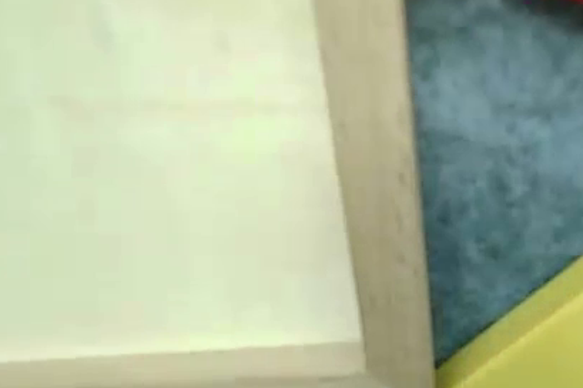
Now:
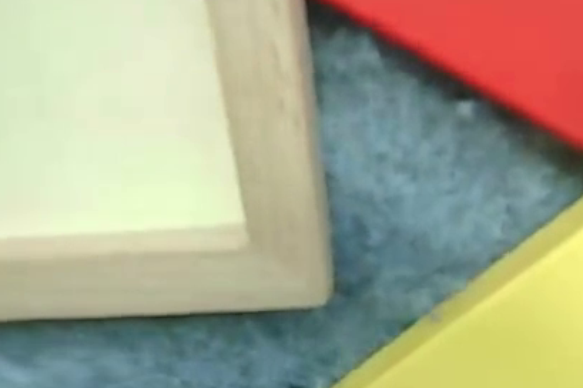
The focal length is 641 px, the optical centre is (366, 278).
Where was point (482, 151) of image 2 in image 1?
out of view
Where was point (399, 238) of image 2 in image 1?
[540, 188]
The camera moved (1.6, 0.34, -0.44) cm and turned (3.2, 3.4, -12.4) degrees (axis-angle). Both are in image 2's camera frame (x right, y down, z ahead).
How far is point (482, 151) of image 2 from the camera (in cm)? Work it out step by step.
Match in image 1: out of view, so can't triangulate
Depth ≈ 9.1 cm
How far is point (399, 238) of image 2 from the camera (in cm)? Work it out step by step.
Match in image 1: (540, 188)
Lens distortion: small
Without the rotation = (540, 188) rotated by (-3.2, -3.4, 12.4) degrees = (510, 260)
Parallax in x = 510 − 399 = 111 px
Pixels from centre = 510 − 366 = 144 px
Depth = (focal length × move right − pixels from centre × move ahead) ÷ parallax = (641 × 1.6 − 144 × (-0.44)) ÷ 111 = (1025.6 − (-63.36)) ÷ 111 = 1088.96 ÷ 111 = 9.8 cm
